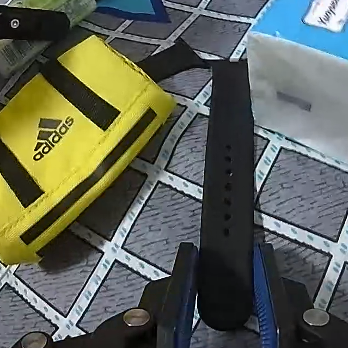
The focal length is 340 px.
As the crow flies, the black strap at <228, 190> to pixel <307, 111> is 1.8 in.
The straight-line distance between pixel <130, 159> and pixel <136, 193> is 0.6 in.
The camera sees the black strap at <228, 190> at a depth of 5.3 in.
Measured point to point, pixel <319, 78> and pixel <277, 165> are 1.8 in apart.
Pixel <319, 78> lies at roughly 4.1 in from the camera.
